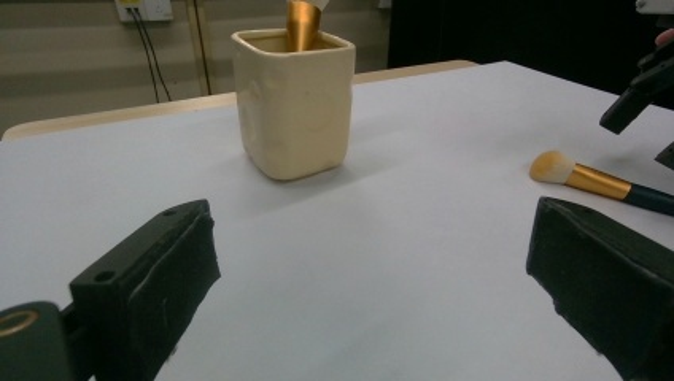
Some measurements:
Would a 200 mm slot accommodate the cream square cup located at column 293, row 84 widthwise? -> yes
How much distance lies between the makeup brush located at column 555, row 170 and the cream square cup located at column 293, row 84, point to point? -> 245 mm
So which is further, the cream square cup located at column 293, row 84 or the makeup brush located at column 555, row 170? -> the makeup brush
